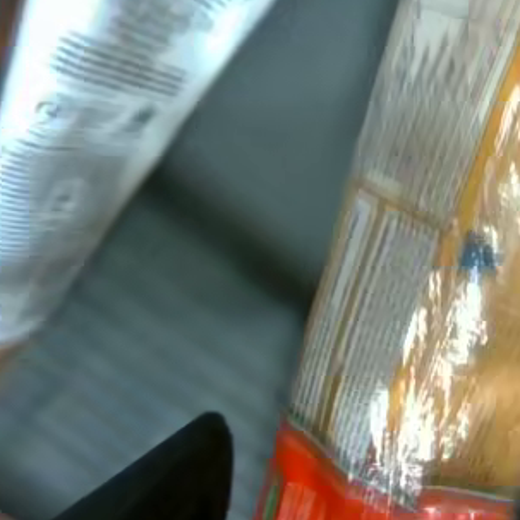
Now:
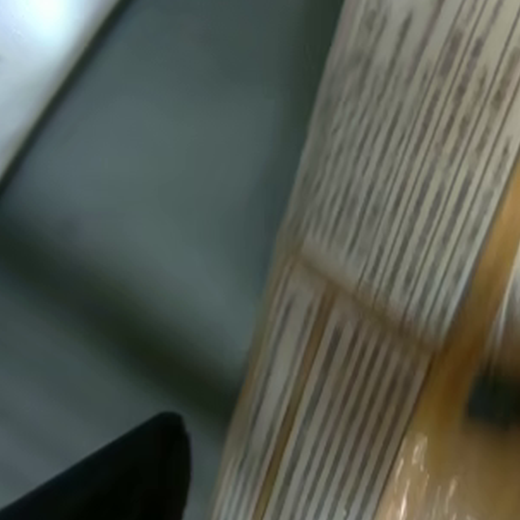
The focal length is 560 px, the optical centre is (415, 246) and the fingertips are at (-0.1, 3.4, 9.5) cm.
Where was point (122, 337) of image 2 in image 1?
[238, 255]
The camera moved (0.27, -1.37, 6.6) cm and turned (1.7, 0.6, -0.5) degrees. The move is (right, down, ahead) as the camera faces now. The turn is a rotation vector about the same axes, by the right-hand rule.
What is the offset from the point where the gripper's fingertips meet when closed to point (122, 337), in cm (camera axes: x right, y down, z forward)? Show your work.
Match in image 1: (238, 255)
Lens distortion: small
Corrected for the turn = (238, 255) rotated by (-1.7, -0.6, 0.5) degrees = (231, 270)
Shift in x = 231 − 122 = 109 px
Pixels from centre = 231 − 415 = -184 px
Depth = (focal length × move right − pixels from centre × move ahead) ÷ shift = (560 × 0.27 − (-184) × 6.6) ÷ 109 = (151.2 − (-1214.4)) ÷ 109 = 1365.6 ÷ 109 = 12.5 cm
Right of the camera = (x − centre x) × depth ÷ focal length = (122 − 415) × 12.5 ÷ 560 = -6.5 cm
Down from the camera = (y − centre y) × depth ÷ focal length = (337 − 246) × 12.5 ÷ 560 = 2.0 cm
Offset = (right, down, depth) − fingertips = (-6.5, 2.0, 12.5) − (-0.1, 3.4, 9.5) = (-6.4, -1.4, 3.0) cm
Would the fingertips close on that exact spot? no
